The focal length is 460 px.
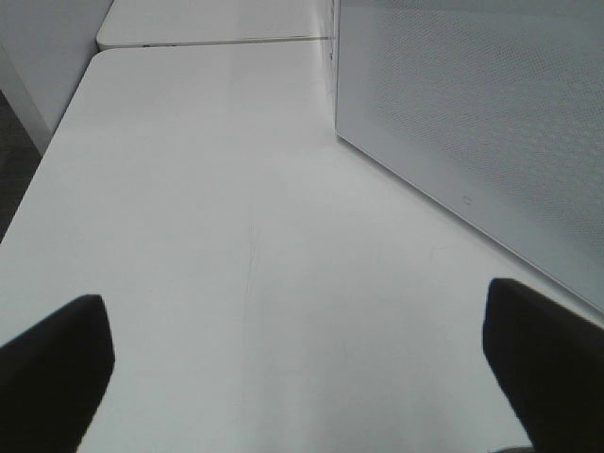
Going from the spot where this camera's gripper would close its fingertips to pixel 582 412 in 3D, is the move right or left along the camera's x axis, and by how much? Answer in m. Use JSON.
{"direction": "right", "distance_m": 0.051}

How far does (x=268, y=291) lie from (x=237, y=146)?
0.667 ft

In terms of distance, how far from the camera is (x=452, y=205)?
46.7 cm

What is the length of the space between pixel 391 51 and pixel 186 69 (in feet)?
1.154

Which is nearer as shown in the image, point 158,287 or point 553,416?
point 553,416

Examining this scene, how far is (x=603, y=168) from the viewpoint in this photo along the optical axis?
325 millimetres

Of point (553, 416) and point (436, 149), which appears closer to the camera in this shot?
point (553, 416)

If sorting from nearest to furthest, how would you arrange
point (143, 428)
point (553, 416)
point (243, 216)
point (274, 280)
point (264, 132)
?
point (553, 416)
point (143, 428)
point (274, 280)
point (243, 216)
point (264, 132)

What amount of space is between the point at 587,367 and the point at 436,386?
0.990ft

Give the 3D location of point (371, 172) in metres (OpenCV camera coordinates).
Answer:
(0.079, -0.037, 0.515)

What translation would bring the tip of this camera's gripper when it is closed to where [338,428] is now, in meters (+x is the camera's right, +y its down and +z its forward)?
(0.028, 0.130, 0.221)

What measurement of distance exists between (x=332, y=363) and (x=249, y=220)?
170 millimetres

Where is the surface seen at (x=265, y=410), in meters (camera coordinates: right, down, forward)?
(-0.026, 0.153, 0.352)

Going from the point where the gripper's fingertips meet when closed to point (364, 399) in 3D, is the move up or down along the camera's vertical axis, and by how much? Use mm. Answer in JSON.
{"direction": "down", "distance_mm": 115}

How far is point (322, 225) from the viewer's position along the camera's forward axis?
0.469 metres

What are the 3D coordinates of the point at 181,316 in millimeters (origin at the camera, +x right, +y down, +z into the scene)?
(-103, 96, 407)

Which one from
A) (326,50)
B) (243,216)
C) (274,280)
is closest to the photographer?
(274,280)

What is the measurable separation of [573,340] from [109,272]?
0.424 m

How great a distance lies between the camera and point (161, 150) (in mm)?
553

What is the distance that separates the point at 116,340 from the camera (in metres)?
0.395

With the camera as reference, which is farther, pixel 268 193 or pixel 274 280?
pixel 268 193

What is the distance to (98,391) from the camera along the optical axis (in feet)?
0.371

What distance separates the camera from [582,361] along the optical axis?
0.085m

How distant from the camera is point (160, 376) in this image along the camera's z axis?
373mm

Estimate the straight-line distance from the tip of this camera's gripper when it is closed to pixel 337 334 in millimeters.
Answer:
282

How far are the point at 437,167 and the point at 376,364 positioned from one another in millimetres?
195

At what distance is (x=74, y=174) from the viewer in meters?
0.533
